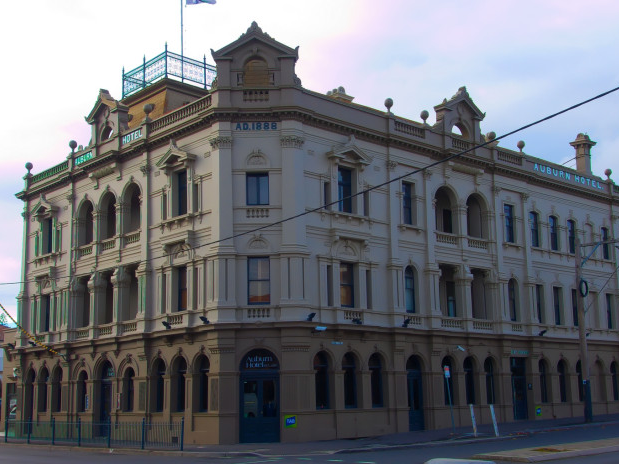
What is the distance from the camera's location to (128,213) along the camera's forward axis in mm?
38717

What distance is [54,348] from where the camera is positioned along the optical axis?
4160cm

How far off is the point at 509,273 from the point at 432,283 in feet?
20.6

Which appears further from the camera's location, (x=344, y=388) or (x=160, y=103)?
(x=160, y=103)

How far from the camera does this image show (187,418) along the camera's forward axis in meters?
32.3

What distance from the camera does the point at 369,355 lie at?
1343 inches

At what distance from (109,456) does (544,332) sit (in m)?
23.7

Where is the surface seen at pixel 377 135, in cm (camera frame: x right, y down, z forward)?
(304, -431, 3633)

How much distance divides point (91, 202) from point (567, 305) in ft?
86.0

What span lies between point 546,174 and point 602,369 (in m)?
11.5

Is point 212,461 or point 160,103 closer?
point 212,461

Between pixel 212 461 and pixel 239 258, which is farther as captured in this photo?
pixel 239 258

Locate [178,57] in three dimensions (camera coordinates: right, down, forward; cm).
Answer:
(-687, -915, 4277)

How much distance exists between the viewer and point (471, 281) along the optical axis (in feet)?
130

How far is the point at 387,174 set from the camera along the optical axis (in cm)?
3654

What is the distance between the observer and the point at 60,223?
43.2 m

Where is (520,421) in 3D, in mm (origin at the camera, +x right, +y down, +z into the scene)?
(10351, 9296, 39812)

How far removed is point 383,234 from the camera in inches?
1416

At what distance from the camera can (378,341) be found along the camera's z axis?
34627mm

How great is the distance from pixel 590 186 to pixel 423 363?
18.2 m

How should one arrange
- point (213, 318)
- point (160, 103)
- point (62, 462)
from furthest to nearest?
point (160, 103) > point (213, 318) > point (62, 462)

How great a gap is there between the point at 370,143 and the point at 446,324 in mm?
9195

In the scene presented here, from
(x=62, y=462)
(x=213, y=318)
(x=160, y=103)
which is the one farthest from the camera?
(x=160, y=103)
